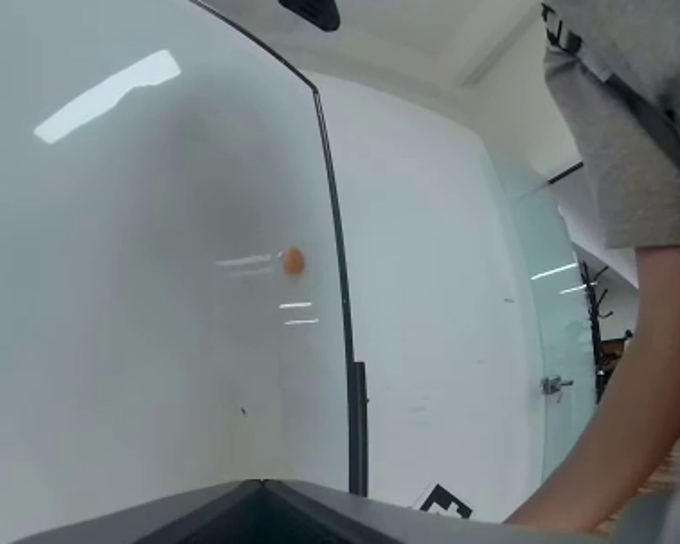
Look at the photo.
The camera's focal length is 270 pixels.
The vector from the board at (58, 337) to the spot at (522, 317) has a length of 174 cm.
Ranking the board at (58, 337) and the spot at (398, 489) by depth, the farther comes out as the spot at (398, 489).
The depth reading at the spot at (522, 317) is 139 cm.
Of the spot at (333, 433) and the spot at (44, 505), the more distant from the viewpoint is the spot at (333, 433).
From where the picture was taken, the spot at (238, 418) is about 21 cm away.
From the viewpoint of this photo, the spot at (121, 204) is 18 cm away.
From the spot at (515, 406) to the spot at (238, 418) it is 145 cm.
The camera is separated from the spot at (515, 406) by 117 cm.
